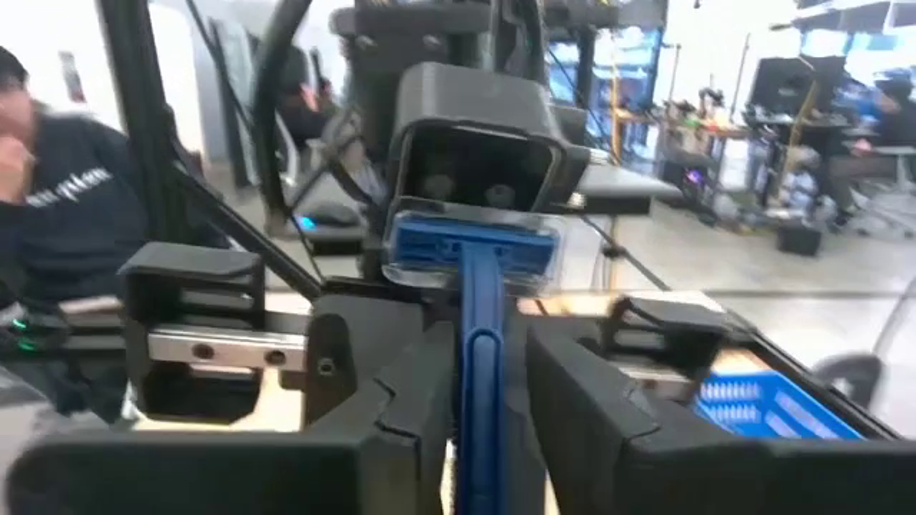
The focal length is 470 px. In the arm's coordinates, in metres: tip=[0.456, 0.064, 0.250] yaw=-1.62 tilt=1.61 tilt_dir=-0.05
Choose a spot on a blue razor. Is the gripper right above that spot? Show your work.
Blue razor: pixel (478, 322)
Spot straight below the gripper: (498, 339)
Gap right in the image: about -0.006 m
Gap up in the image: about -0.005 m (measured parallel to the ground, though from here the point appears above the landing spot)
Image right, in the arm's axes = (cos(yaw), sin(yaw)) = (cos(-1.62), sin(-1.62)) = (-0.049, -0.999)
Image up, in the arm's axes = (-sin(yaw), cos(yaw)) = (0.999, -0.049)
Move = gap right * image right + gap up * image up = -0.006 * (-0.049, -0.999) + (-0.005) * (0.999, -0.049) = (-0.005, 0.006) m
Target = tip + move = (0.456, 0.064) + (-0.005, 0.006) = (0.451, 0.070) m
Distance to move = sqrt((-0.005)^2 + 0.006^2) = 0.008 m
Lined up (within 0.02 m)? 0.008 < 0.02, so yes
